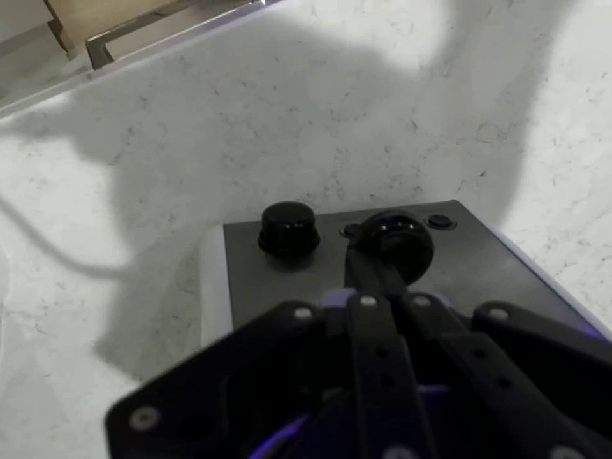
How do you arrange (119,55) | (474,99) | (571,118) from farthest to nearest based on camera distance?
1. (119,55)
2. (571,118)
3. (474,99)

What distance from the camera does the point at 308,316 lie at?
0.119m

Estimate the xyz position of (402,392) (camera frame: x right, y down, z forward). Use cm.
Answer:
(1.7, 3.0, 8.6)

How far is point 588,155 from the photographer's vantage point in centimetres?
30.0

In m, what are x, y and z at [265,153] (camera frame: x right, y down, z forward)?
(-0.022, -0.041, 0.252)

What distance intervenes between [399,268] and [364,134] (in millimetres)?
106

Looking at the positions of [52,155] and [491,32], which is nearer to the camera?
[52,155]

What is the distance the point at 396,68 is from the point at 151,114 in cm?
12.7

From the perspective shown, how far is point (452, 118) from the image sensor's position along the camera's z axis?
267mm

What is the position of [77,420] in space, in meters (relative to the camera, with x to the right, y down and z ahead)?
(-0.159, 0.133, 0.318)

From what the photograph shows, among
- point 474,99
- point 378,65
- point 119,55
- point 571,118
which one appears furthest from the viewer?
point 119,55

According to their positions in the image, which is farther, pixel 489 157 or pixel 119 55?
pixel 119 55

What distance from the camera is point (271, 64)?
0.753ft

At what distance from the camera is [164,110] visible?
229mm

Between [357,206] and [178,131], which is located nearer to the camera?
[178,131]

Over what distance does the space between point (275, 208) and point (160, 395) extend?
0.136 m

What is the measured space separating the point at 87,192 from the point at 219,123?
78 millimetres

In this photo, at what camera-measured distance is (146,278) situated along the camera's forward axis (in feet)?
0.899

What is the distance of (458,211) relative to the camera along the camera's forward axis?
250 millimetres

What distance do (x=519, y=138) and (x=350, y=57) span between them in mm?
118

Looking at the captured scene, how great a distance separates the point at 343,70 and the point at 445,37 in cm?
5.5

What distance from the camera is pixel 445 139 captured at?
272 millimetres

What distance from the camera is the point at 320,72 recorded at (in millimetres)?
237
